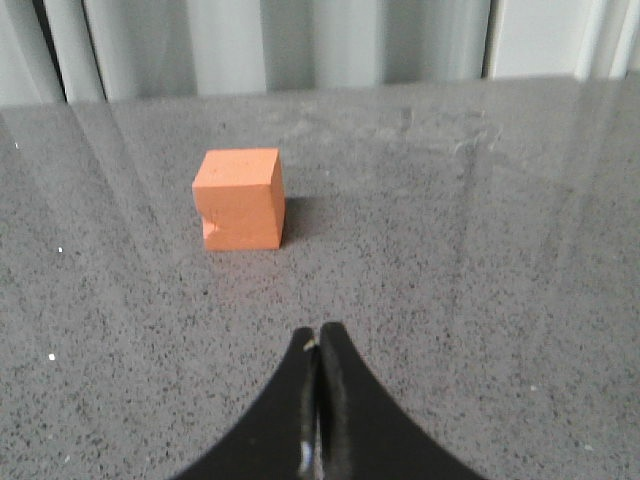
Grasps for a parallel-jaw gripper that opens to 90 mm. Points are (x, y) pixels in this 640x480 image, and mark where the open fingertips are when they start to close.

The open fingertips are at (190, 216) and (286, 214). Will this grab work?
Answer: Yes

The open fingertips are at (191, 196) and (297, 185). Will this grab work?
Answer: Yes

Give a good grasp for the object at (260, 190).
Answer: [[188, 216], [291, 189]]

